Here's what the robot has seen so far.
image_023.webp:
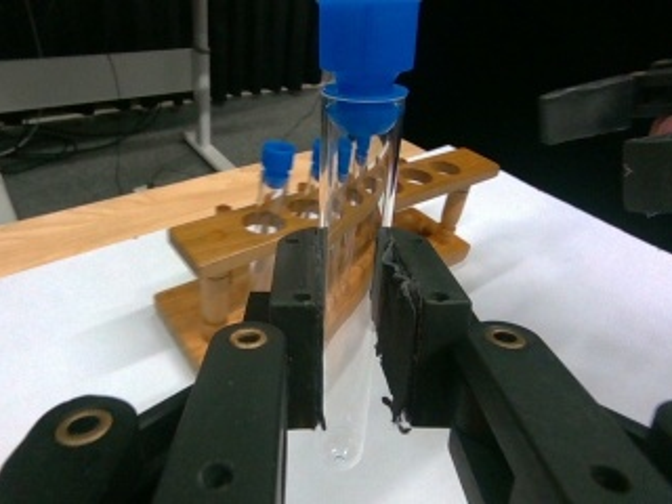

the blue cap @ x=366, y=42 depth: 62 mm
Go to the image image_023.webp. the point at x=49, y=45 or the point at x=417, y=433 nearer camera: the point at x=417, y=433
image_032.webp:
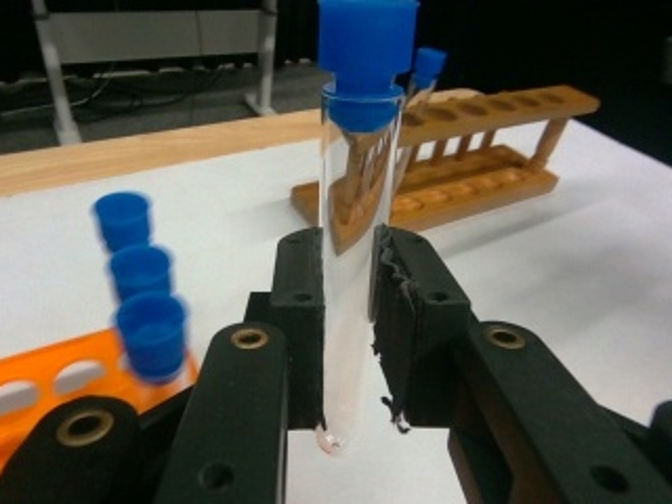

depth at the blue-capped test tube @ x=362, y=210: 77 mm
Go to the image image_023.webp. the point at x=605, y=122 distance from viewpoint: 234 mm
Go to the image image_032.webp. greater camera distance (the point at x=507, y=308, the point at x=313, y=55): the point at x=313, y=55
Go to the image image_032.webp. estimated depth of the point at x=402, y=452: 212 mm
